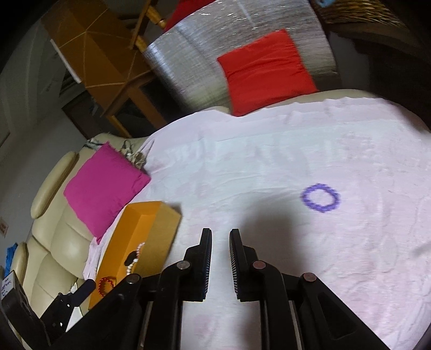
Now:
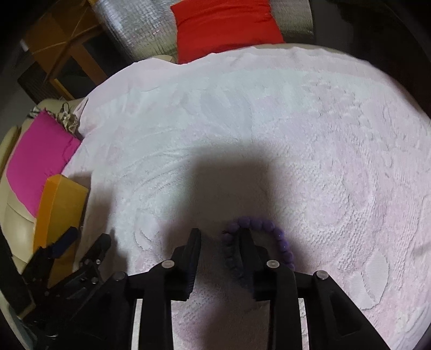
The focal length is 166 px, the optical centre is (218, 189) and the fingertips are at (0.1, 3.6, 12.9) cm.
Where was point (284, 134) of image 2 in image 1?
[328, 177]
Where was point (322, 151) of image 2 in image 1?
[349, 184]
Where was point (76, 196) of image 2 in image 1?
[172, 219]
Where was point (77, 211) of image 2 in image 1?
[171, 231]
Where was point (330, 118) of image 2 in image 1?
[354, 162]
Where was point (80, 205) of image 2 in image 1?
[173, 227]
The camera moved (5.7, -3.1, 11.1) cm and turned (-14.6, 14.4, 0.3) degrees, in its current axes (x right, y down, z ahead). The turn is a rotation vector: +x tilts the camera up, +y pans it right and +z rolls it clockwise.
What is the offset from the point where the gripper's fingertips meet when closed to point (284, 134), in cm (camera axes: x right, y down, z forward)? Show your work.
In image 1: (328, 177)
Lens distortion: too large to triangulate
Depth: about 15.2 cm
Right of the camera: about 6.8 cm
Down from the camera: about -5.6 cm
From the fingertips = (right, down, depth) - fingertips = (6.8, -5.6, 15.2) - (0.1, 3.6, 12.9) = (6.7, -9.2, 2.3) cm
Would closing now pinch that exact spot? no
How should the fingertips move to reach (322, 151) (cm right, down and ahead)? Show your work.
In image 1: (349, 184)
Lens distortion: too large to triangulate
Depth: about 13.2 cm
Right of the camera: about 9.9 cm
Down from the camera: about -3.6 cm
From the fingertips = (right, down, depth) - fingertips = (9.9, -3.6, 13.2) - (0.1, 3.6, 12.9) = (9.8, -7.2, 0.3) cm
Would closing now pinch that exact spot? no
